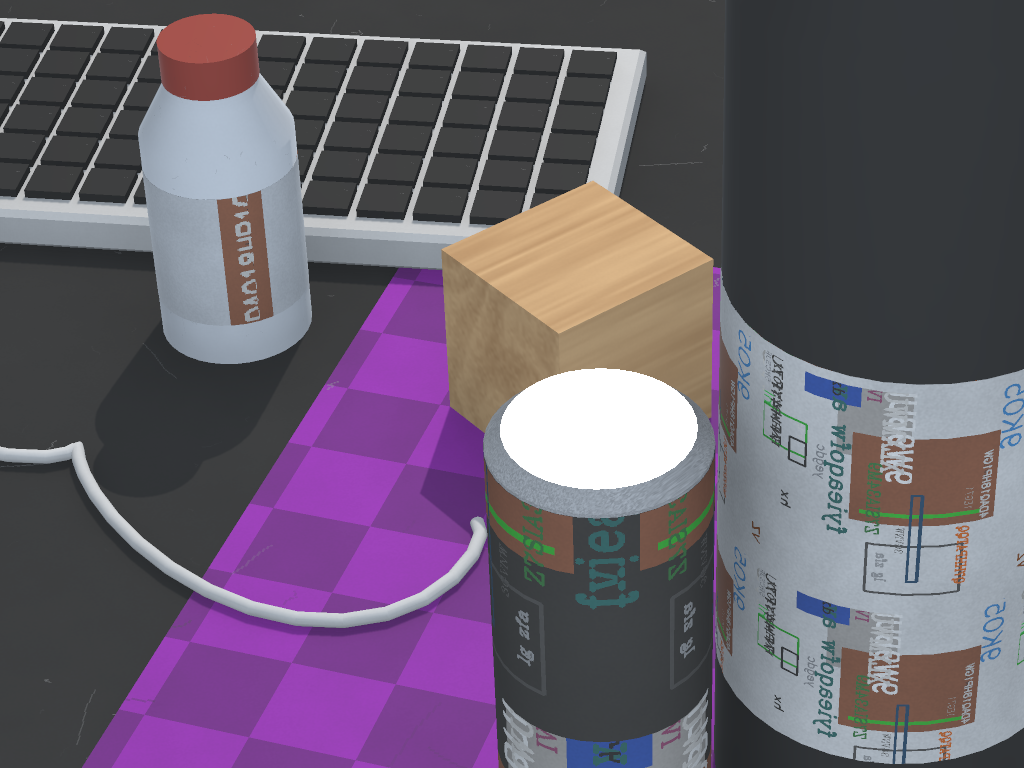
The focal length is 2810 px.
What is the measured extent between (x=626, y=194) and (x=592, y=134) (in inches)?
0.94

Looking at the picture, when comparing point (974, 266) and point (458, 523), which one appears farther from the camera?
point (458, 523)

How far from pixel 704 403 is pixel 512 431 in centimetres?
22.4

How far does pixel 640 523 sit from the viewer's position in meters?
0.624

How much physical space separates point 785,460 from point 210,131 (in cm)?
27.2

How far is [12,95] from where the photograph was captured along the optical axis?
995mm

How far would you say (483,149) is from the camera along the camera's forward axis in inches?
37.87

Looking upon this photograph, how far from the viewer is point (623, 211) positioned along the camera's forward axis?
2.779ft

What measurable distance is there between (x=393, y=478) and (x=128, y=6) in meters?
0.316

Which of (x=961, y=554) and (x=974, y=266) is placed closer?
(x=974, y=266)

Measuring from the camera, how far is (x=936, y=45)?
0.566 meters

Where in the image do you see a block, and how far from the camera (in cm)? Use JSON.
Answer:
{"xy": [574, 302], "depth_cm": 81.0}

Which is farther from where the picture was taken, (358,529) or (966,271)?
(358,529)

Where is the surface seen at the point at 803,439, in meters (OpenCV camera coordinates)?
(0.066, 0.013, 0.634)

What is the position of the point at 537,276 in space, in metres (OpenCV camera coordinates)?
(0.007, -0.031, 0.821)

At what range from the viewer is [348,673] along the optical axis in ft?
2.537

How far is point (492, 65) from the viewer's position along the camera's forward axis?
1.001 metres

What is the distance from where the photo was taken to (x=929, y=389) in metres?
0.614
